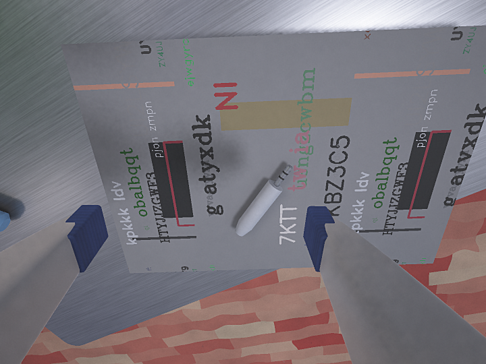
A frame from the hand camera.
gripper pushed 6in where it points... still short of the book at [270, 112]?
No

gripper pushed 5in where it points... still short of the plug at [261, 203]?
No

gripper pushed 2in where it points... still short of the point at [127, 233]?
Yes

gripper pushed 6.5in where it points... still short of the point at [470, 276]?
No

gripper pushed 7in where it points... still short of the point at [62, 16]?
No

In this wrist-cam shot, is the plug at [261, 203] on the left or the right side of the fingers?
Right

